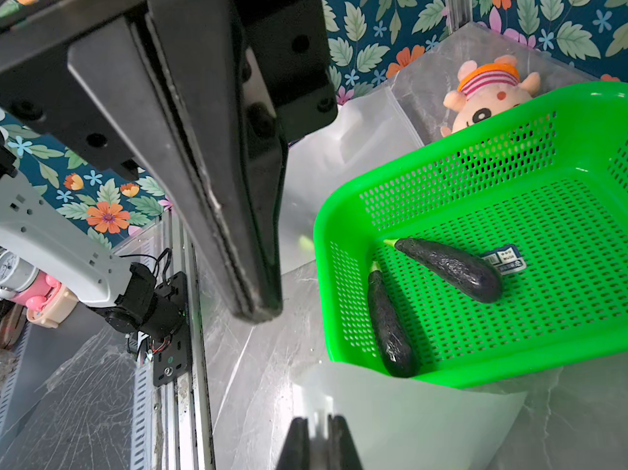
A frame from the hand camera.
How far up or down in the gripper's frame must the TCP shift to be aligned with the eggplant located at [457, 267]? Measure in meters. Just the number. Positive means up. -0.104
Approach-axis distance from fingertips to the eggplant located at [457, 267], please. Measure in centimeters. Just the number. 27.9
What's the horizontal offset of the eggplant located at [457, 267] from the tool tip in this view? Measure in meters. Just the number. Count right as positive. 0.173
